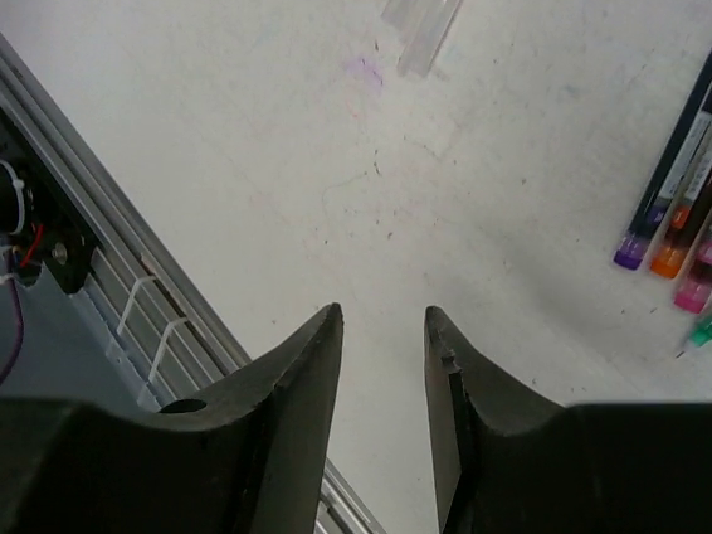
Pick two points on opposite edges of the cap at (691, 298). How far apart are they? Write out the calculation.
Real size ≈ 1.1 cm
Endpoints: (686, 310), (700, 282)
Size in pixels = √((700 - 686)² + (310 - 282)²) = 31 px
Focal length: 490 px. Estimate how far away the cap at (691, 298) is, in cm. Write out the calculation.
Distance from the camera = focal length · real size / size in pixels = 490 · 1.1 / 31 = 17.4 cm
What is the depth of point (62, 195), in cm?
41.7
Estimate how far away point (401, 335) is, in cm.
24.9
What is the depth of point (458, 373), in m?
0.09
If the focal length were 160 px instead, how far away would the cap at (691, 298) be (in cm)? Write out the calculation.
Distance from the camera = focal length · real size / size in pixels = 160 · 1.1 / 31 = 5.7 cm
